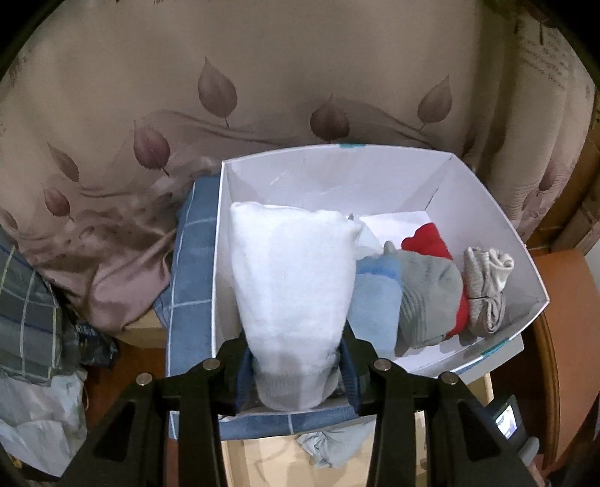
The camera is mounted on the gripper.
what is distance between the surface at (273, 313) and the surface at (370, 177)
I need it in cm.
Just about 23.5 cm.
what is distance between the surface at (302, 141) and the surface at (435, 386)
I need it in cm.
Just about 33.5 cm.
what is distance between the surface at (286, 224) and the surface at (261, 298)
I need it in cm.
Just about 2.8 cm.
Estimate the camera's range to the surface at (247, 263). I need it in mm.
Somewhere near 80 mm.
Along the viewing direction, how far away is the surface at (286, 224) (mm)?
Around 80 mm.
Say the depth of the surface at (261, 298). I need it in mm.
Maybe 83 mm.
